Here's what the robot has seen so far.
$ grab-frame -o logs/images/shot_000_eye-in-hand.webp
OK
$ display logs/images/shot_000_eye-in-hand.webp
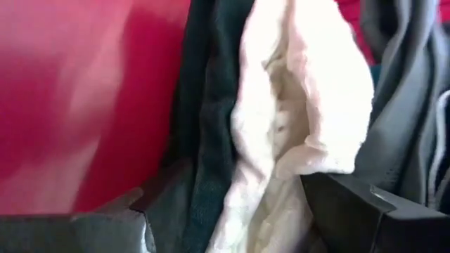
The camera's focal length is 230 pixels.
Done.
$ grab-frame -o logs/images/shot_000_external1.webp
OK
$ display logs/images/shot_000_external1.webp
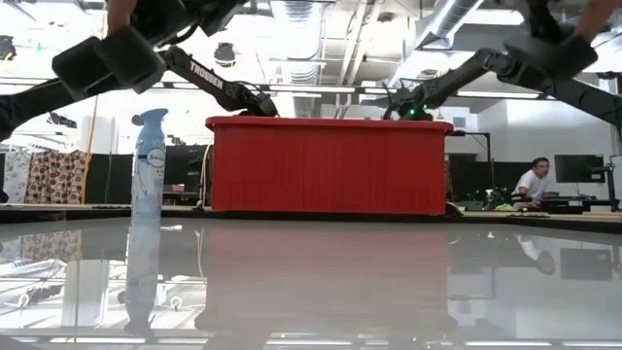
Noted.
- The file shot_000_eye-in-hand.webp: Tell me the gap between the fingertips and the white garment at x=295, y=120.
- 1.2 inches.
